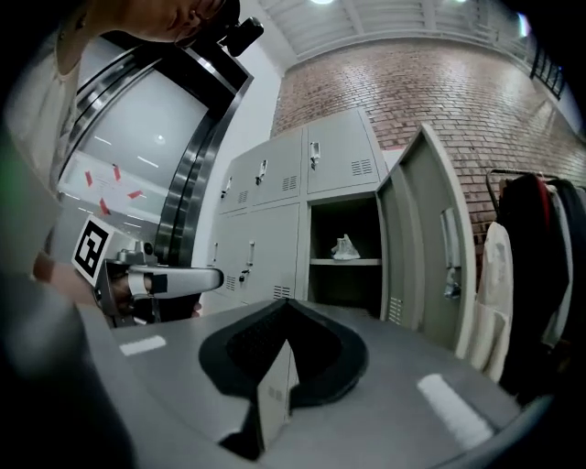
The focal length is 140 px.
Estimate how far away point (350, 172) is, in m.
0.454
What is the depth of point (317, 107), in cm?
122.7
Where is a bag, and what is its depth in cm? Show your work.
Location: (344, 246)
Edges: (333, 258), (353, 245)
Size in the image = sqrt((353 - 333)^2 + (258 - 245)^2) = 24 px
Real size: about 8.0 cm
Distance = focal length * real size / size in the image = 140 * 8.0 / 24 = 46.7 cm
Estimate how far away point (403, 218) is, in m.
0.258
